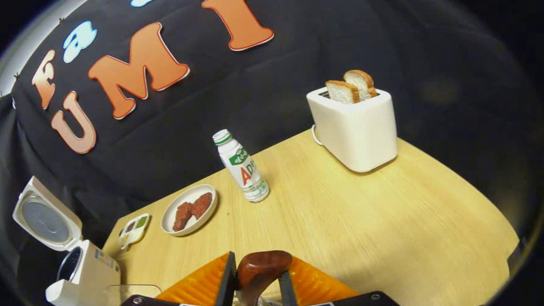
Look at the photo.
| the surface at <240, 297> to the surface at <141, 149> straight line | 79 centimeters. |
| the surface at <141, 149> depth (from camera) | 68 centimeters. |
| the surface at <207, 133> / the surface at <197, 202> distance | 31 centimeters. |
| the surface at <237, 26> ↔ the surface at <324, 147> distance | 54 centimeters. |
